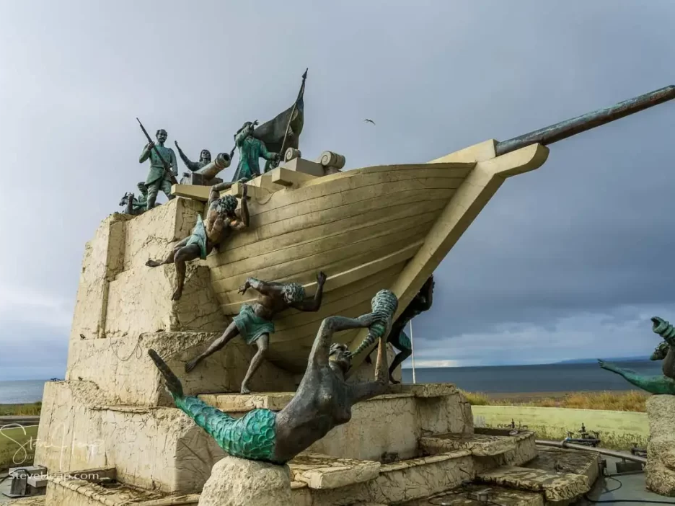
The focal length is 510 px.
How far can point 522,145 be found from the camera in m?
5.31

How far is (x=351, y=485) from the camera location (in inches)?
167

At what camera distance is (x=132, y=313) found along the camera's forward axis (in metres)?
6.77

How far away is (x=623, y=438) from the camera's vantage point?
9073 millimetres

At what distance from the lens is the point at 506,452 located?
5721 millimetres

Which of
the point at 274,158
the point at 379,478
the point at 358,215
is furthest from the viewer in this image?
the point at 274,158

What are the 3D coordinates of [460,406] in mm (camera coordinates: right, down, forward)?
(1549, 1938, 6411)

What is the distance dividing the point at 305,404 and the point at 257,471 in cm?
37

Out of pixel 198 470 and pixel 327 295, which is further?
pixel 327 295

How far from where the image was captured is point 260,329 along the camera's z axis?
561 centimetres

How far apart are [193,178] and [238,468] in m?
5.69

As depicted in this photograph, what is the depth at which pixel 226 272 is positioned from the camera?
20.0 feet

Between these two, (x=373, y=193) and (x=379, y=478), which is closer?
(x=379, y=478)

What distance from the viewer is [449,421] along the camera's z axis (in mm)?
6260

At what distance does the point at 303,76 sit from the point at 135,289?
3856mm

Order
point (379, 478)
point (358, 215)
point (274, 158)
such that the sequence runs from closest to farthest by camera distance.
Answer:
point (379, 478), point (358, 215), point (274, 158)

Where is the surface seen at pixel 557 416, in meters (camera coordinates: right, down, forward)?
(4.47, 3.33, 10.31)

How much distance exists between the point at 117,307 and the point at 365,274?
3.78 meters

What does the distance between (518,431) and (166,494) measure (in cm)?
471

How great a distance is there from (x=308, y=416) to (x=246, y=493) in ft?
1.39

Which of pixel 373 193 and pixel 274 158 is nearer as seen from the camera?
pixel 373 193

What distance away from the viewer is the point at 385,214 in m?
5.54

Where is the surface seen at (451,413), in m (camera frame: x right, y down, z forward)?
(1.42, 1.99, 6.32)
